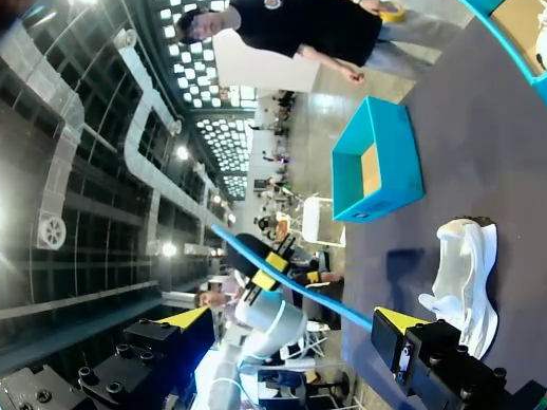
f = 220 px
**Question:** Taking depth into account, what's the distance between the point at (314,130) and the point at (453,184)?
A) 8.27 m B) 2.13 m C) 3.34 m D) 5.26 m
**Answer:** D) 5.26 m

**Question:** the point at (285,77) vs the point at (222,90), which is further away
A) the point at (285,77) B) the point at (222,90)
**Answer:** B) the point at (222,90)

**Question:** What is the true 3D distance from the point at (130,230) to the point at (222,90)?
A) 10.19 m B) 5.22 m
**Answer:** B) 5.22 m

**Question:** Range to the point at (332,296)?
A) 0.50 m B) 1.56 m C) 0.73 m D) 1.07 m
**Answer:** B) 1.56 m

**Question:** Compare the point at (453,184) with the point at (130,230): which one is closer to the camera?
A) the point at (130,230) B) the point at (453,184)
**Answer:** B) the point at (453,184)

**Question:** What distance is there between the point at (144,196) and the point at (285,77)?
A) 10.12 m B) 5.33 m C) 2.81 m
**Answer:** B) 5.33 m

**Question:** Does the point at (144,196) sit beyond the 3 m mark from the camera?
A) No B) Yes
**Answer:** B) Yes

